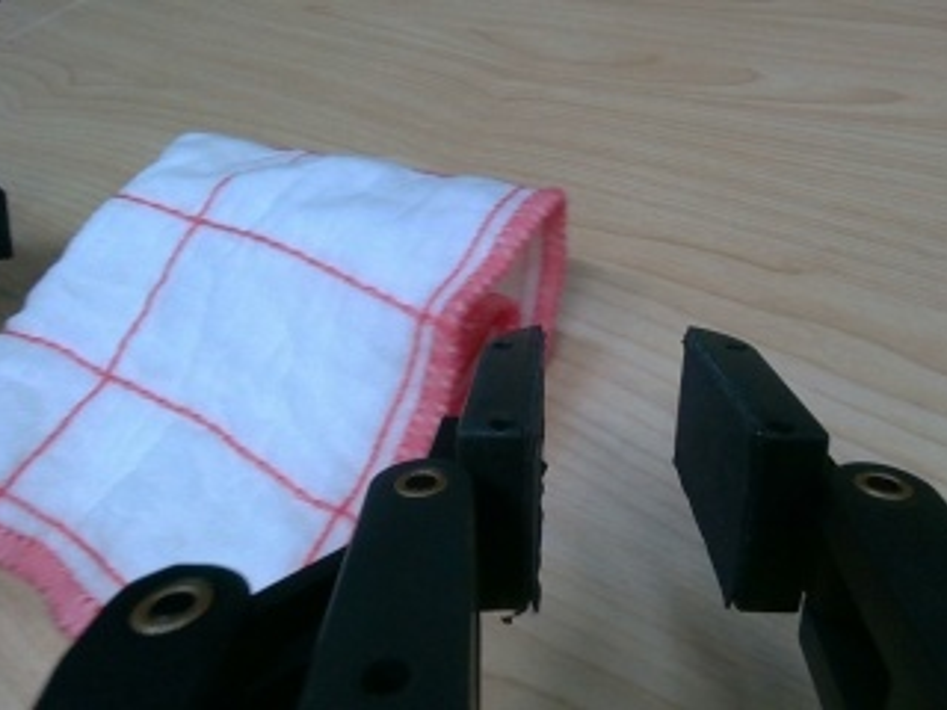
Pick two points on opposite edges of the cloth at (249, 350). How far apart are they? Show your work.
True span: about 13.0 cm
Opposite edges: (12, 569), (441, 174)
Apparent span = sqrt((441 - 12)^2 + (569 - 174)^2) = 583 px
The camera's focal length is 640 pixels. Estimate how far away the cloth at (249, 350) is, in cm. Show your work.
Distance from the camera = focal length * true span / apparent span = 640 * 13.0 / 583 = 14.3 cm
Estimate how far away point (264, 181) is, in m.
0.171
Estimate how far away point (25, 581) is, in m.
0.149
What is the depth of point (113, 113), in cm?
30.5
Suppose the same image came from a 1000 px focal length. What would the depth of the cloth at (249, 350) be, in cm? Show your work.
Distance from the camera = focal length * true span / apparent span = 1000 * 13.0 / 583 = 22.3 cm
